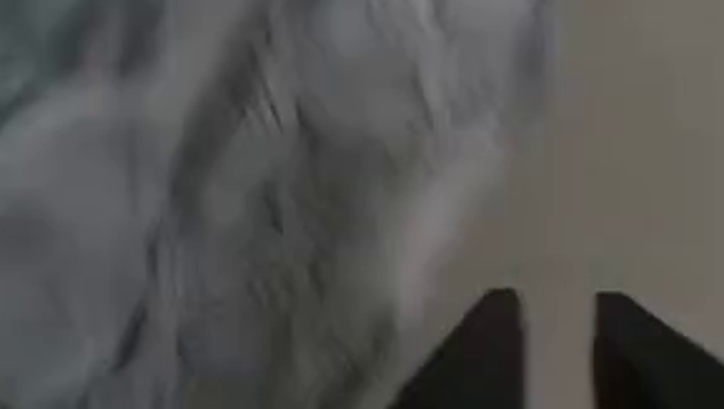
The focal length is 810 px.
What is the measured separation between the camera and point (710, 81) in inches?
8.62

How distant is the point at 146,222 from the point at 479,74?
0.240 ft

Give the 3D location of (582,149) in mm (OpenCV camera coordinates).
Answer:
(56, -14, 199)

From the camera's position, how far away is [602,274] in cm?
21.3

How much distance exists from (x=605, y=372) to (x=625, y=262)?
137 mm

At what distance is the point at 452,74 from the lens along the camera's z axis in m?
0.168

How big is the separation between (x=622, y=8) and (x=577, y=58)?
0.019 m

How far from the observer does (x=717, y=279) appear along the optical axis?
24.8 cm

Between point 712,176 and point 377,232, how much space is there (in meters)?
0.121

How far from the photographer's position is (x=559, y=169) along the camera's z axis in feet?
0.638

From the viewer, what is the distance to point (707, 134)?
226 millimetres

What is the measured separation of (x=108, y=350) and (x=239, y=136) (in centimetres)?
4.9

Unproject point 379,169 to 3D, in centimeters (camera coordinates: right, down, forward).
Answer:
(0.4, -0.7, 17.0)

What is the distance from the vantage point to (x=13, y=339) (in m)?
0.173

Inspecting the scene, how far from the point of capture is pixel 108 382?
0.560 ft

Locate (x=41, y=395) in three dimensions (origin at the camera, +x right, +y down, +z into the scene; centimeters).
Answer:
(-6.3, 3.8, 17.3)

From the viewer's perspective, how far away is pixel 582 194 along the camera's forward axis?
0.202 meters

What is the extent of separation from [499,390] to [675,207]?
0.558 feet
